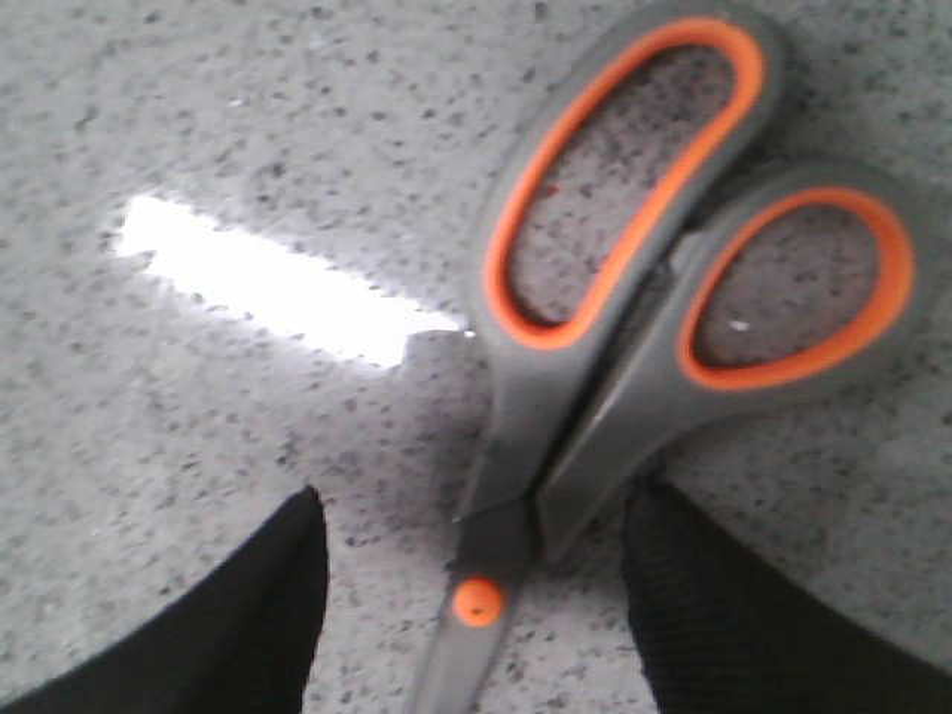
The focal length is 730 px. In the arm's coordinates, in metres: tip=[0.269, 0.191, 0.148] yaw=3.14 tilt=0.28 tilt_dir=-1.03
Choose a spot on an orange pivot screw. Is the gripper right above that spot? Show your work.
Orange pivot screw: pixel (476, 601)
Going straight down, the gripper lands at: (506, 481)
Offset right in the picture ≈ -0.006 m
Offset up in the picture ≈ -0.023 m
Picture right, in the arm's axes = (cos(yaw), sin(yaw)) = (cos(3.14), sin(3.14)) = (-1.000, 0.002)
Picture up, in the arm's axes = (-sin(yaw), cos(yaw)) = (-0.002, -1.000)
Move = offset right · picture right + offset up · picture up = -0.006 · (-1.000, 0.002) + (-0.023) · (-0.002, -1.000) = (0.006, 0.023) m
Target = tip + move = (0.269, 0.191) + (0.006, 0.023) = (0.275, 0.214) m
Length of the move = √(0.006² + 0.023²) = 0.024 m
Lined up (within 0.02 m)? 0.024 ≥ 0.02, so no
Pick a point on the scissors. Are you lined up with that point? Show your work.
Scissors: pixel (595, 326)
Going straight down, the gripper lands at: (506, 481)
Offset right in the picture ≈ 0.019 m
Offset up in the picture ≈ 0.032 m
Picture right, in the arm's axes = (cos(yaw), sin(yaw)) = (cos(3.14), sin(3.14)) = (-1.000, 0.002)
Picture up, in the arm's axes = (-sin(yaw), cos(yaw)) = (-0.002, -1.000)
Move = offset right · picture right + offset up · picture up = 0.019 · (-1.000, 0.002) + 0.032 · (-0.002, -1.000) = (-0.019, -0.032) m
Target = tip + move = (0.269, 0.191) + (-0.019, -0.032) = (0.250, 0.159) m
Length of the move = √((-0.019)² + (-0.032)²) = 0.037 m
Lined up (within 0.02 m)? 0.037 ≥ 0.02, so no
